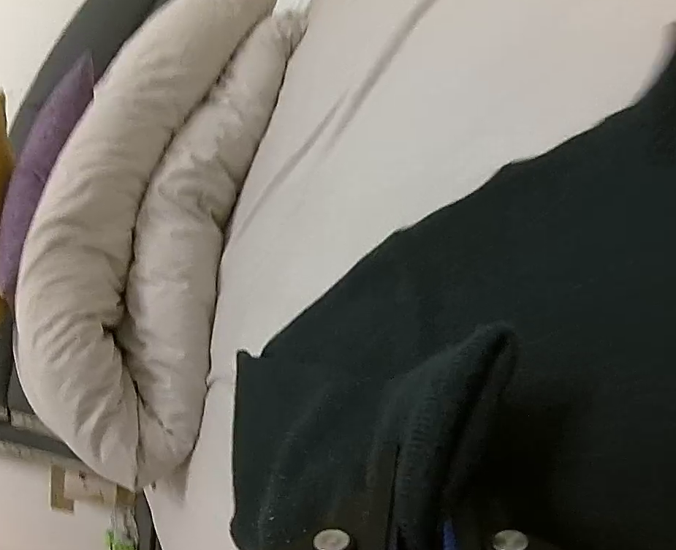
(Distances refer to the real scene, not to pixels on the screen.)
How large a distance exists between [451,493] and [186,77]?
659mm

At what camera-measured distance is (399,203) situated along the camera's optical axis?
0.260 metres

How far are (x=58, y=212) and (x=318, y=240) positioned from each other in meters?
0.358

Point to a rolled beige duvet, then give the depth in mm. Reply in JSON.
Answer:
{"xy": [139, 270], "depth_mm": 542}

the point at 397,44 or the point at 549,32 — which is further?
the point at 397,44

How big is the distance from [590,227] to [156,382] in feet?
1.652

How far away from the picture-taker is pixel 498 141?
0.199 m

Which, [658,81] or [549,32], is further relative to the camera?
[549,32]

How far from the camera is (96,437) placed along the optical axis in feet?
1.420

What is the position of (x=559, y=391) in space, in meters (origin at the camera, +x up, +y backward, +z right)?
(-0.032, -0.111, 0.061)

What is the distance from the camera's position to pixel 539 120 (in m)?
0.178

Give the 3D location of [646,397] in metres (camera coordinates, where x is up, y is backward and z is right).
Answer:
(-0.029, -0.088, 0.075)

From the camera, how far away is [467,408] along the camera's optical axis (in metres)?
0.095

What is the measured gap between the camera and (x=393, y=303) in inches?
7.87

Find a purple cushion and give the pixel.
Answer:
(44, 161)

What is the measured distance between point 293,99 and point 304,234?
28.7cm

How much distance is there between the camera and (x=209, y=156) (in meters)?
0.596

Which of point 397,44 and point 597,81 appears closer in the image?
point 597,81

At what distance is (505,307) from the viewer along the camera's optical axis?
0.143 m
